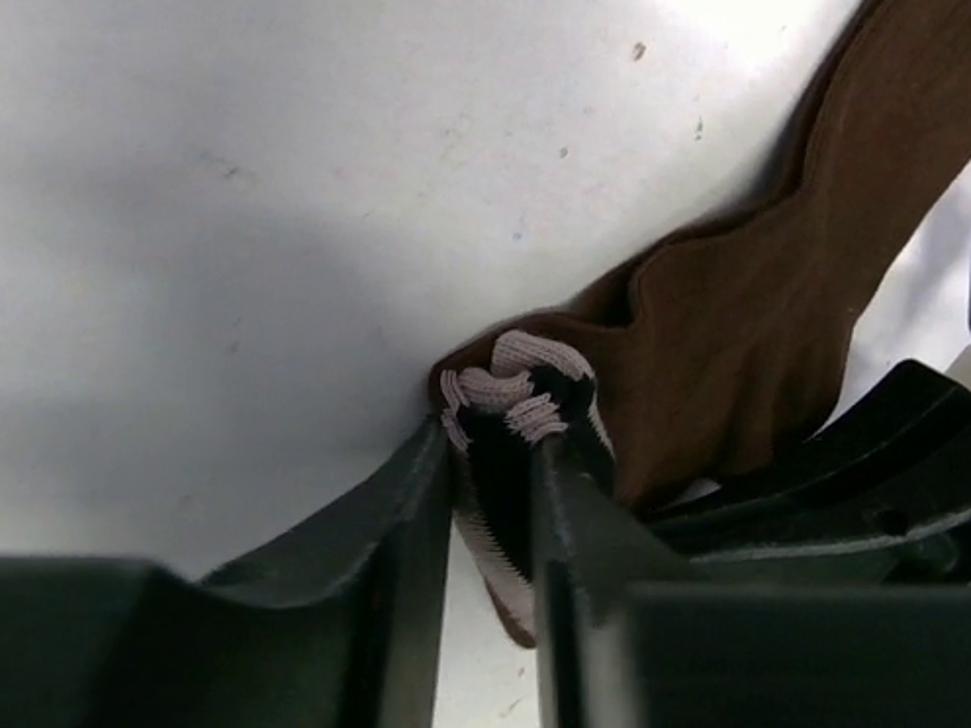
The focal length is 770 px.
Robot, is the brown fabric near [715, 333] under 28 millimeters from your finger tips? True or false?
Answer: false
